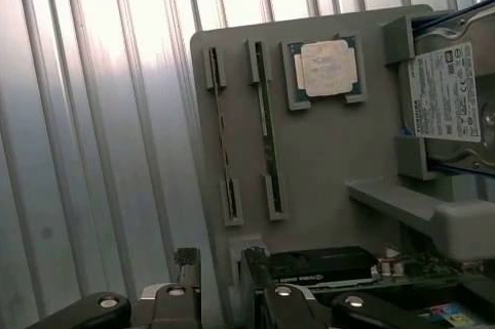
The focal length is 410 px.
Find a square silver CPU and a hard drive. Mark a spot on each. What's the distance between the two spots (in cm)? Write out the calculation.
Square silver CPU: at (325, 71), depth ≈ 32.4 cm
Hard drive: at (468, 101), depth ≈ 24.9 cm
Offset in the image plane ≈ 7.3 cm
Depth offset = 32.4 - 24.9 = 7.5 cm
Straight-line distance = sqrt(offset in the image plane^2 + depth offset^2) = sqrt(7.3^2 + 7.5^2) = 10.5 cm
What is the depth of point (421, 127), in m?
0.31
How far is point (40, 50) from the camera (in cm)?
34.6
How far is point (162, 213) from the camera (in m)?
0.35
